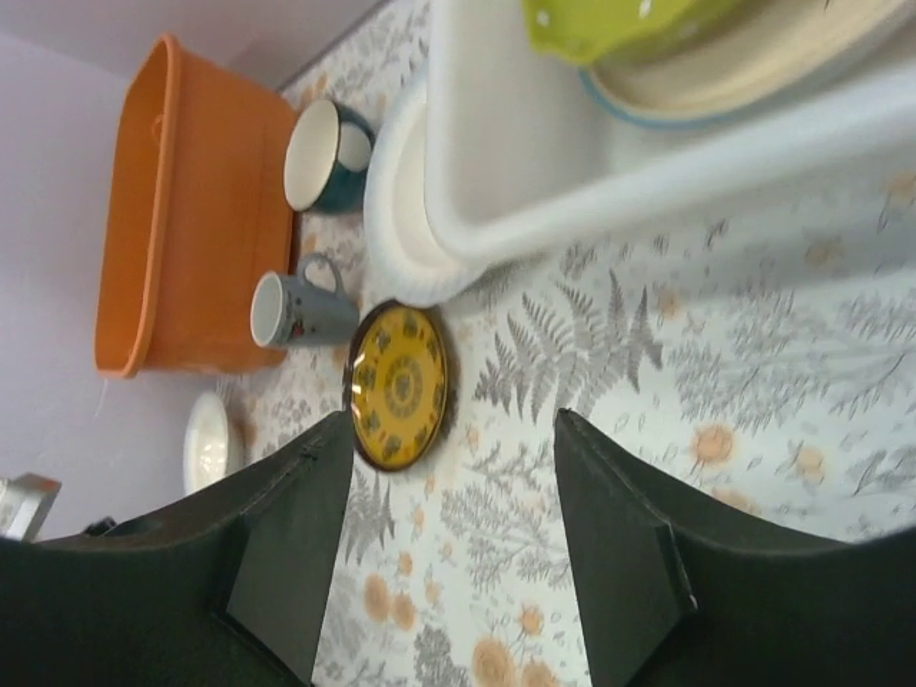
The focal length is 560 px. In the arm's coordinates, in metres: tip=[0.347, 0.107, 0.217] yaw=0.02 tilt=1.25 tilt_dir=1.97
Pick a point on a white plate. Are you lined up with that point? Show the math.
White plate: at (421, 272)
Where the gripper would land, going straight down: (750, 442)
Error right in the picture ≈ -0.215 m
Error up in the picture ≈ 0.136 m
Picture right, in the arm's axes = (cos(yaw), sin(yaw)) = (cos(0.02), sin(0.02)) = (1.000, 0.020)
Picture up, in the arm's axes = (-sin(yaw), cos(yaw)) = (-0.020, 1.000)
Move = error right × picture right + error up × picture up = -0.215 × (1.000, 0.020) + 0.136 × (-0.020, 1.000) = (-0.218, 0.132) m
Target = tip + move = (0.347, 0.107) + (-0.218, 0.132) = (0.129, 0.239) m
Length of the move = √((-0.218)² + 0.132²) = 0.255 m
Lined up (within 0.02 m)? 0.255 ≥ 0.02, so no
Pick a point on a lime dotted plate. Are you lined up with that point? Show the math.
Lime dotted plate: at (395, 375)
Where the gripper would land, going straight down: (750, 442)
Error right in the picture ≈ -0.293 m
Error up in the picture ≈ 0.069 m
Picture right, in the arm's axes = (cos(yaw), sin(yaw)) = (cos(0.02), sin(0.02)) = (1.000, 0.020)
Picture up, in the arm's axes = (-sin(yaw), cos(yaw)) = (-0.020, 1.000)
Move = error right × picture right + error up × picture up = -0.293 × (1.000, 0.020) + 0.069 × (-0.020, 1.000) = (-0.294, 0.063) m
Target = tip + move = (0.347, 0.107) + (-0.294, 0.063) = (0.053, 0.170) m
Length of the move = √((-0.294)² + 0.063²) = 0.301 m
Lined up (within 0.02 m)? 0.301 ≥ 0.02, so no
